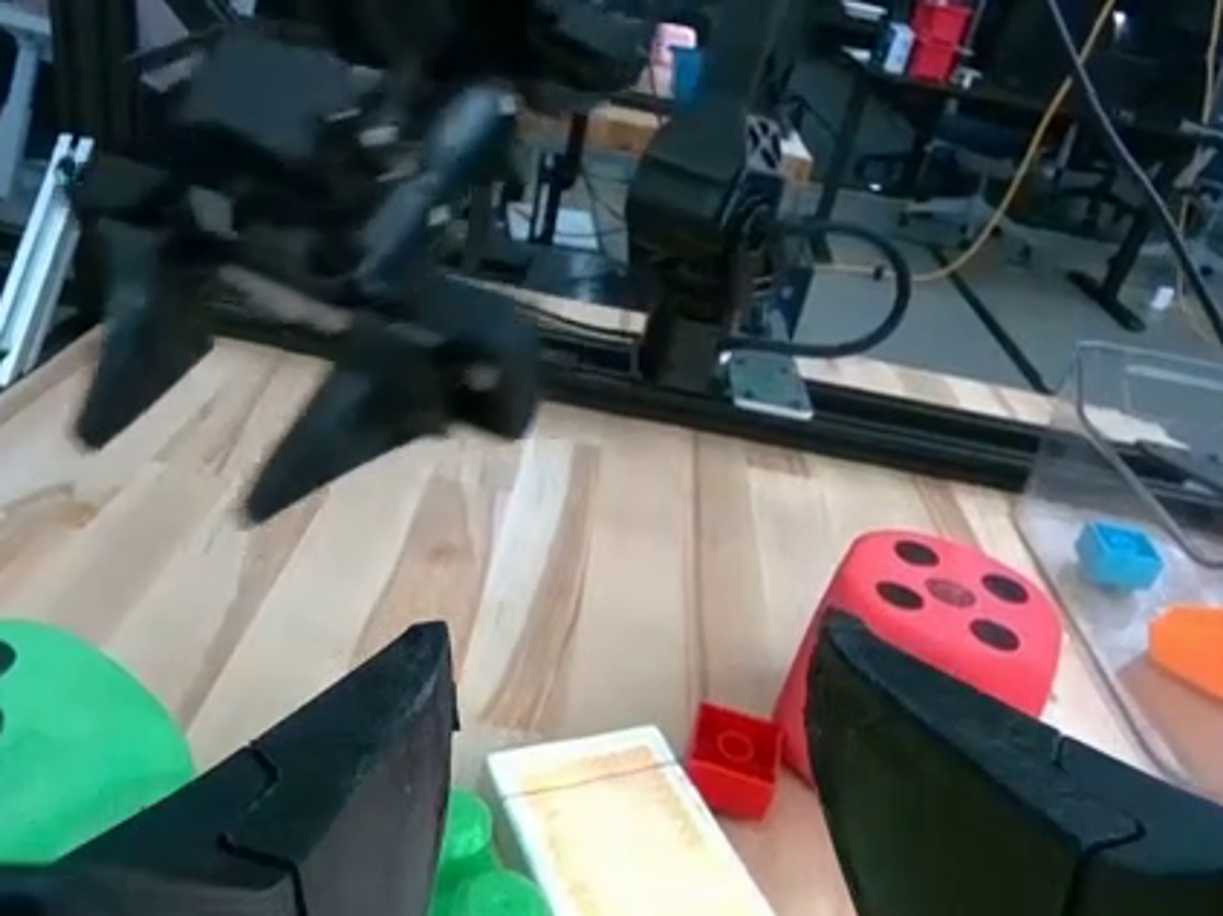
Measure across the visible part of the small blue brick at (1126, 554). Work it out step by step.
Actual size ≈ 3.8 cm
Edge pixels: (1079, 554), (1157, 554)
Size in pixels = 1157 - 1079 = 78 px
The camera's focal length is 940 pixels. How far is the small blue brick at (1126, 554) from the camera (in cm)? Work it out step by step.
Distance = focal length · actual size / size in pixels = 940 · 3.8 / 78 = 45.8 cm
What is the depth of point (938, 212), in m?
4.079
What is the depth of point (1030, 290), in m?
3.913
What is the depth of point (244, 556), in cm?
41.4
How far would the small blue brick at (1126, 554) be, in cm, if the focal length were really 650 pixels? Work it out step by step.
Distance = focal length · actual size / size in pixels = 650 · 3.8 / 78 = 31.7 cm
